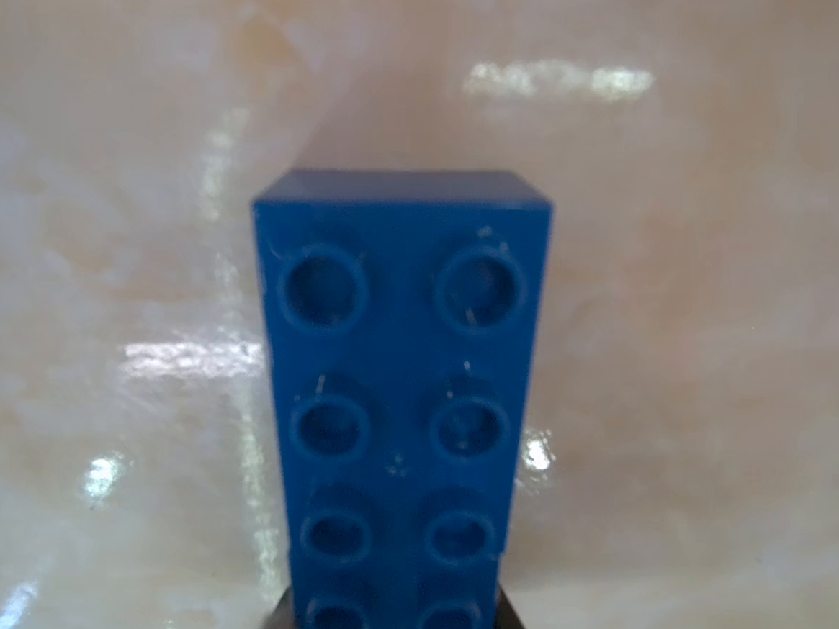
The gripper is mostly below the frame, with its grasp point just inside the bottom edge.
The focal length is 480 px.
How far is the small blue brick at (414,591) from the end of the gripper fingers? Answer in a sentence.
The gap between the jaw tips and the small blue brick at (414,591) is about 28 millimeters.
